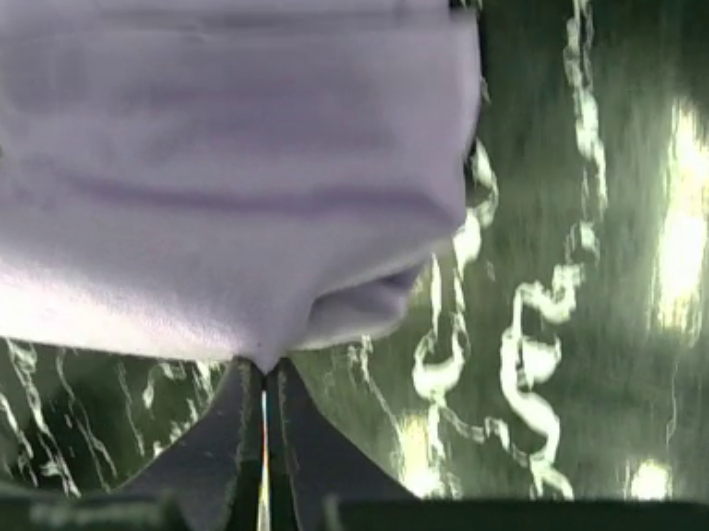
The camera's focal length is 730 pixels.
Tell me the distance from the viewpoint to the point at column 6, row 56. In metres, please. Digits only.
Answer:
0.334
I want to know how far the point at column 76, row 487 is from the camera. In metres, please. Digits only.
Answer:
0.508
How far from the camera would you say the point at column 621, row 277 is (metres)? Digits only.
Answer:
0.275
Who's farther from the camera here, the point at column 336, row 174 or the point at column 60, row 353?
Answer:
point at column 60, row 353
Find the distance between the point at column 235, row 43 and the camera. In metres, please. Digits only.
Answer:
0.281
Measure the straight-line distance from the point at column 60, row 353 to the point at column 235, row 43. In metres, please. Digits only.
Answer:
0.256
Can you estimate how far the point at column 621, row 277 is from the point at column 76, row 487 (metres)? Digits only.
Answer:
0.412
what depth is the point at column 636, row 430 at
In metres, please. Digits only.
Answer:
0.302
